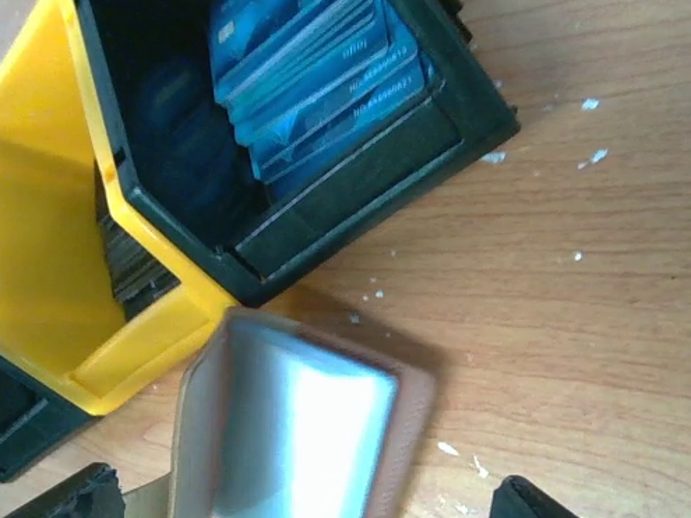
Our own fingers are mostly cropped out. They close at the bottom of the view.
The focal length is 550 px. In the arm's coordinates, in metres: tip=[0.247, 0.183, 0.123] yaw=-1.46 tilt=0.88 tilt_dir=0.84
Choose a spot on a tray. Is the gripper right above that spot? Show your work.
Tray: at (17, 185)
Going straight down, the gripper lands at: (523, 437)
Error right in the picture ≈ -0.251 m
Error up in the picture ≈ 0.131 m
Picture right, in the arm's axes = (cos(yaw), sin(yaw)) = (cos(-1.46), sin(-1.46)) = (0.111, -0.994)
Picture up, in the arm's axes = (-sin(yaw), cos(yaw)) = (0.994, 0.111)
Move = error right × picture right + error up × picture up = -0.251 × (0.111, -0.994) + 0.131 × (0.994, 0.111) = (0.102, 0.264) m
Goal = tip + move = (0.247, 0.183) + (0.102, 0.264) = (0.349, 0.447) m
Distance to move = √(0.102² + 0.264²) = 0.283 m
Lined up (within 0.02 m)? 0.283 ≥ 0.02, so no
